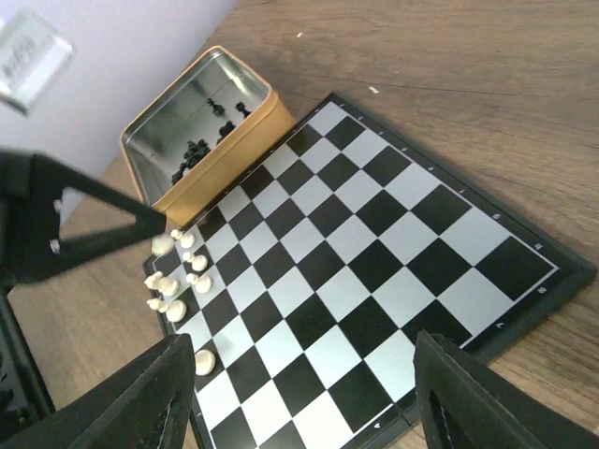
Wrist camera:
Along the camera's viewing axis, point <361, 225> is 0.292 metres out.
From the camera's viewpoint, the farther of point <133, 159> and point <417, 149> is point <133, 159>.
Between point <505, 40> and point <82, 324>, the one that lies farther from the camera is point <82, 324>.
